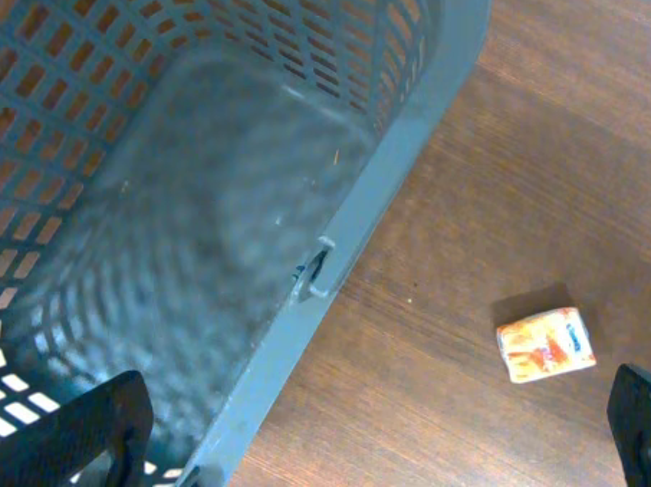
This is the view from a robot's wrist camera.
[request] sideways move needed to align with the grey basket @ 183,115?
[reply] 7.7 inches left to line up with the grey basket.
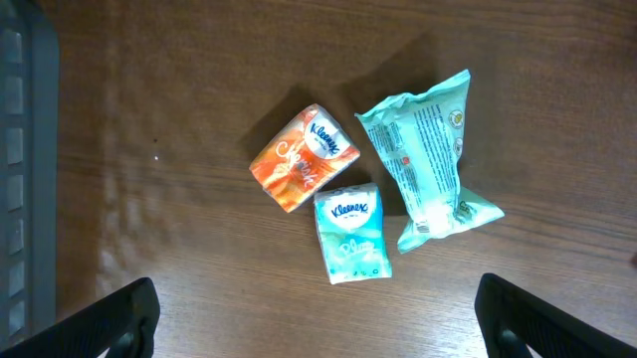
[request] sideways move needed to align with the grey basket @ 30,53?
[reply] 9.1 inches left to line up with the grey basket.
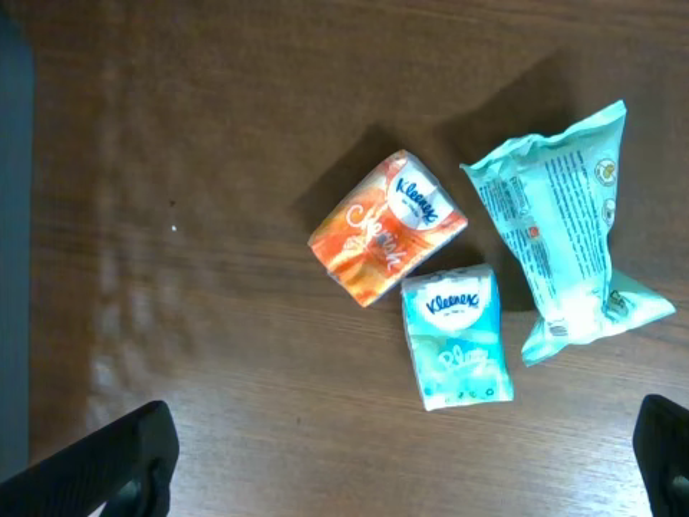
[request] sideways move needed to align with the teal Kleenex pack @ 451,299?
[reply] 0.9 inches right to line up with the teal Kleenex pack @ 451,299.
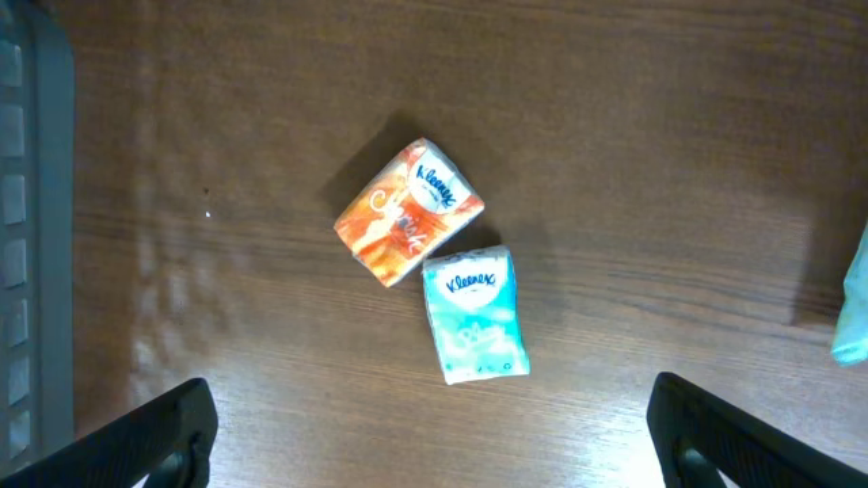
[request] sideways move needed to align with the teal Kleenex pack @ 468,278?
[reply] 0.7 inches right to line up with the teal Kleenex pack @ 468,278.
